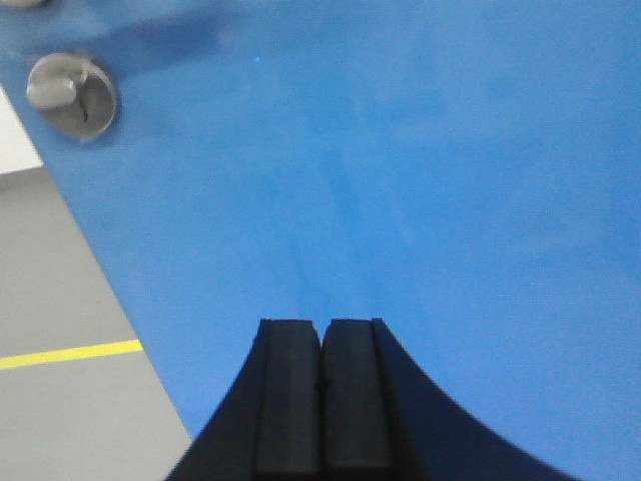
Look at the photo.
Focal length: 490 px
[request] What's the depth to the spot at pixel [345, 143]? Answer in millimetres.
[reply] 335
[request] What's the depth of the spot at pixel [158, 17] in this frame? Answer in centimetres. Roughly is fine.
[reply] 29
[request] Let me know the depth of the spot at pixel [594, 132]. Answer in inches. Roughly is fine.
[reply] 13
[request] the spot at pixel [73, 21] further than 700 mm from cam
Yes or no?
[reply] no
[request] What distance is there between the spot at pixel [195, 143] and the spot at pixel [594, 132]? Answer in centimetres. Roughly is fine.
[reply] 27
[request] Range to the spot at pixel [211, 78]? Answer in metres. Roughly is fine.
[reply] 0.31
